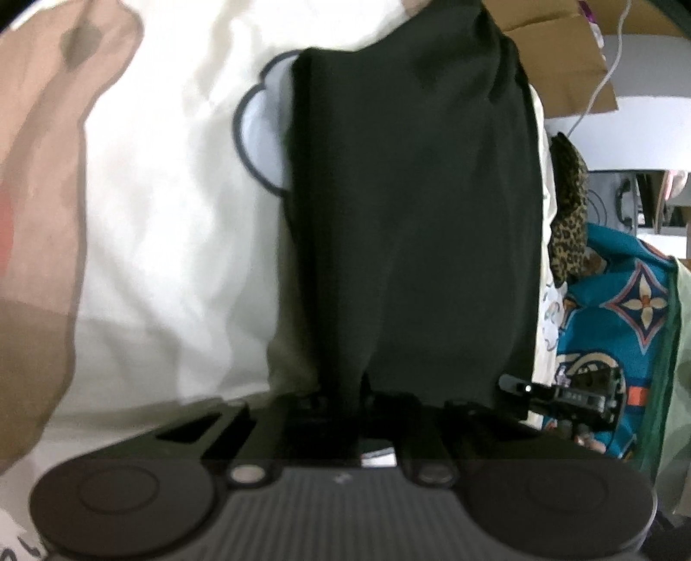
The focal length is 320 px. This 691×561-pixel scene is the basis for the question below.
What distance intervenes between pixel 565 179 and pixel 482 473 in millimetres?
647

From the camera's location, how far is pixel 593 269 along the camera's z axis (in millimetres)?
612

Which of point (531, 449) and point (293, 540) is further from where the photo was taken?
point (531, 449)

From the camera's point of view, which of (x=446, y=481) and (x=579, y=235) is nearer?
(x=446, y=481)

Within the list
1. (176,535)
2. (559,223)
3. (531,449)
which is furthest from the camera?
(559,223)

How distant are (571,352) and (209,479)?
0.770 meters

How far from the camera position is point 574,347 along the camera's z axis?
58.8 centimetres

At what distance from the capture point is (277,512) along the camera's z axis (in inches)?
1.89

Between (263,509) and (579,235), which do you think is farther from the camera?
(579,235)

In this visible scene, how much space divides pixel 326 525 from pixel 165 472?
38 millimetres

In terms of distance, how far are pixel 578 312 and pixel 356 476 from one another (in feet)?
2.540

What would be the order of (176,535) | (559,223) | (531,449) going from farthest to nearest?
(559,223), (531,449), (176,535)

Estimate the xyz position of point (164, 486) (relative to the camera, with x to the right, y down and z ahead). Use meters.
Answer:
(-0.037, 0.039, 0.051)

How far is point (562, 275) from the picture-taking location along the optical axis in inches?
19.46

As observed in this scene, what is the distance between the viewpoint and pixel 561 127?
518 millimetres

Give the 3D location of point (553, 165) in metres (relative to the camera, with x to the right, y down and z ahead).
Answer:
(0.427, -0.271, 0.506)

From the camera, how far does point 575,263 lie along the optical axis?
0.532 metres

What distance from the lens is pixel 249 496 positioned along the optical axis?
0.052m

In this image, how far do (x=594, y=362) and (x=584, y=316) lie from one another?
113 mm

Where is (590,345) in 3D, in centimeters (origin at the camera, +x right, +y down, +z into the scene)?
(55.8, 10.5, 55.9)

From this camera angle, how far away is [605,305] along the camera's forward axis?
0.553 m

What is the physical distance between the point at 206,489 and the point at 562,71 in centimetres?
75.6

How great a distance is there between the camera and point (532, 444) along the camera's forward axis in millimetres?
66
